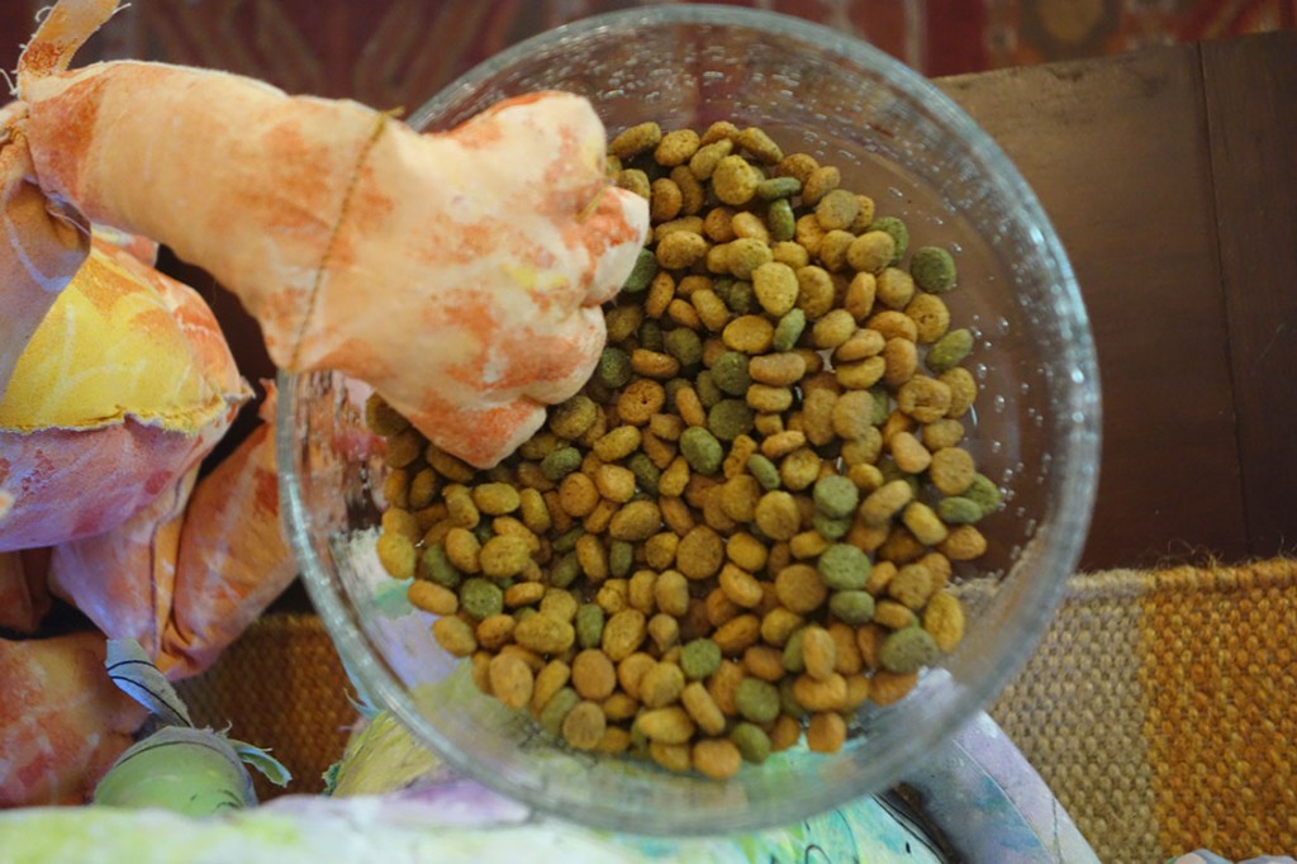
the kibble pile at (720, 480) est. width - 113 mm
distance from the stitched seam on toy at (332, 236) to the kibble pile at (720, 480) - 90 mm
